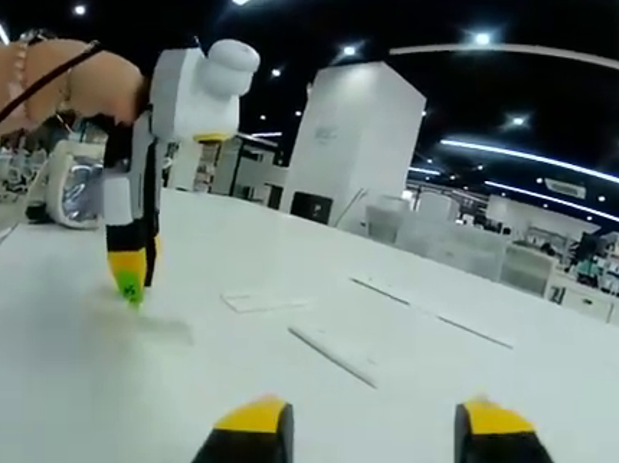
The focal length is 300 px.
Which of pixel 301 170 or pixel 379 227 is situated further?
pixel 301 170

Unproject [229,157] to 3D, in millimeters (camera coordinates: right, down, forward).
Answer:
(-1585, -1438, 5660)

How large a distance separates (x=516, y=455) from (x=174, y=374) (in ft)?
0.66

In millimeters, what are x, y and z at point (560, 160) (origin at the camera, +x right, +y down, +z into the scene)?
(3880, -1279, 3507)

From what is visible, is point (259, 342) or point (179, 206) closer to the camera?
point (259, 342)

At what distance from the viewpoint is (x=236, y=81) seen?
16.7 centimetres

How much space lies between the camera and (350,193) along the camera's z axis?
9.798ft

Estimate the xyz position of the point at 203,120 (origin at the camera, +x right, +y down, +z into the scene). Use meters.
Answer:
(-0.067, -0.069, 0.171)

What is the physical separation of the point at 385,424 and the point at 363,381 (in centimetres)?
5.2

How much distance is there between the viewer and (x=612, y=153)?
2490 mm

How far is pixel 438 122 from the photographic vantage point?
444.6cm

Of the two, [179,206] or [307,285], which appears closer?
[307,285]

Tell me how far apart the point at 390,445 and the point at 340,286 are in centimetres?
33.0

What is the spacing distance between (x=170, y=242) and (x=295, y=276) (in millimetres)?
244

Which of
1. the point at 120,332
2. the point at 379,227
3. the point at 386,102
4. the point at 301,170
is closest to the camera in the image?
the point at 120,332

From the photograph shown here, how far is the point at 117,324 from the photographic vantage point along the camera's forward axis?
0.22 meters

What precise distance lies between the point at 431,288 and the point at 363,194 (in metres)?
2.49

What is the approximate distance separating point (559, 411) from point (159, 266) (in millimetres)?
497

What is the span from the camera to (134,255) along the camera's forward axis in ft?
0.69

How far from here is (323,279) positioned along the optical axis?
498mm

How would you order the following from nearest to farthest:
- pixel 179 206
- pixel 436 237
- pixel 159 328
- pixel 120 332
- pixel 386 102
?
pixel 120 332, pixel 159 328, pixel 179 206, pixel 436 237, pixel 386 102

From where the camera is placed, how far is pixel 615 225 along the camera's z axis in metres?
3.71

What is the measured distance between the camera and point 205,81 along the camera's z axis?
0.527 ft
